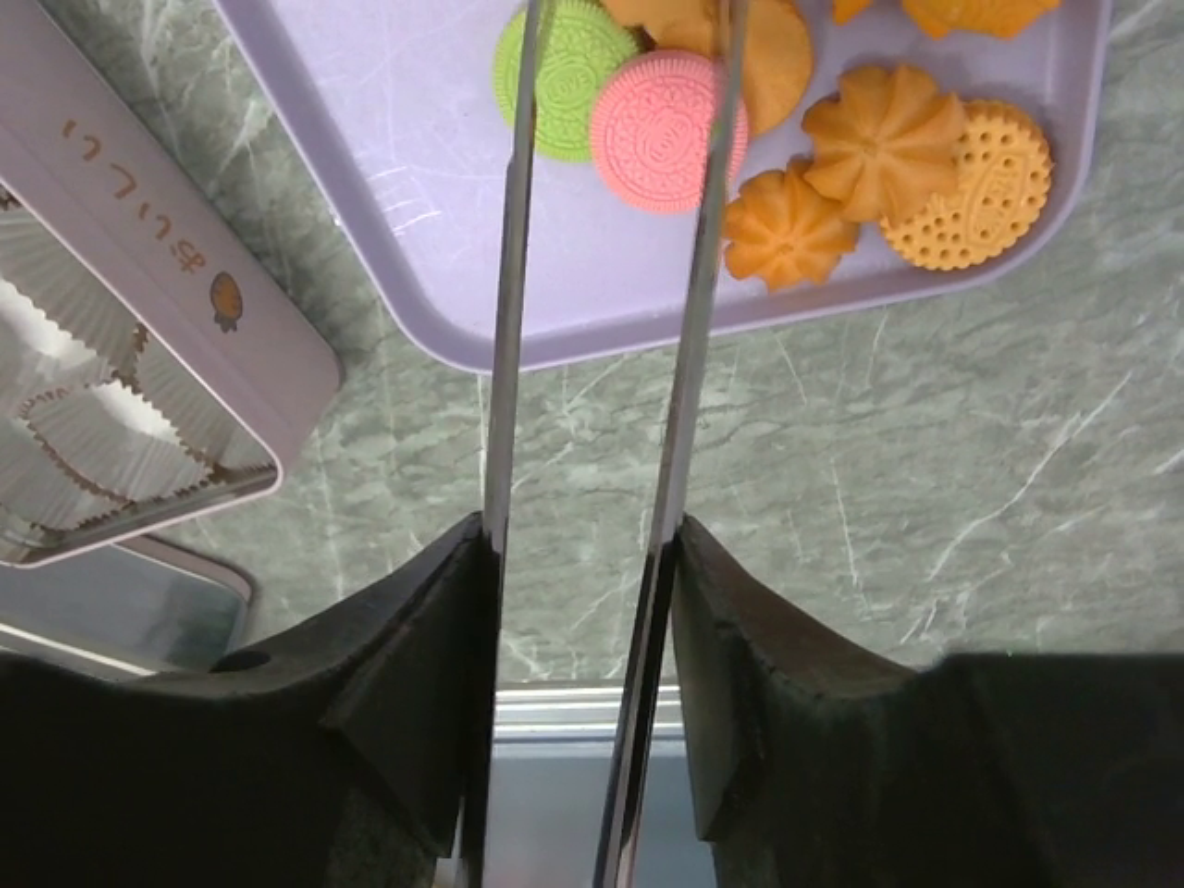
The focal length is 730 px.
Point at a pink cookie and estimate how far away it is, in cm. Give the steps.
Location: (655, 110)
Edge pixels: (636, 206), (667, 52)
Size in pixels = sqrt((667 - 636)^2 + (206 - 52)^2) = 157 px
Physical size: about 4.2 cm
Distance from the camera = focal length * physical size / size in pixels = 730 * 4.2 / 157 = 19.5 cm
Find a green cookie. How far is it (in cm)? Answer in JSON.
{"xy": [585, 45], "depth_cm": 19.4}
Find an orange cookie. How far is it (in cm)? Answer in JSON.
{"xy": [964, 230], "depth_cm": 21.4}
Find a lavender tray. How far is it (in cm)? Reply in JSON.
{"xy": [380, 84], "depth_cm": 21.5}
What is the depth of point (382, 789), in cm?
7.5
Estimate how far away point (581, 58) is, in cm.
19.6
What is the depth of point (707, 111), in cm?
19.6
